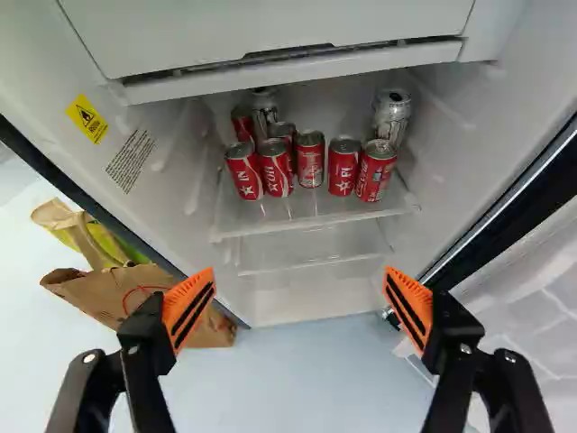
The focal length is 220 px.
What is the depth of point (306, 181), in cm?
43.4
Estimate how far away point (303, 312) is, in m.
0.647
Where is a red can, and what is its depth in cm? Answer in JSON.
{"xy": [241, 157], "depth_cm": 36.2}
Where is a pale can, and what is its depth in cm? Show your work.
Pixel: (343, 148)
Edge pixels: (337, 194), (346, 137)
Apparent size = √((346 − 337)² + (194 − 137)²) = 58 px
Physical size ≈ 10.4 cm
Depth = focal length × physical size ÷ apparent size = 220 × 10.4 ÷ 58 = 39.4 cm
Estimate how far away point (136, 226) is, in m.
0.226
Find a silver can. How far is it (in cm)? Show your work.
Pixel: (391, 105)
Edge pixels: (373, 117), (408, 119)
Apparent size = √((408 − 373)² + (119 − 117)²) = 35 px
Physical size ≈ 5.4 cm
Depth = focal length × physical size ÷ apparent size = 220 × 5.4 ÷ 35 = 33.9 cm
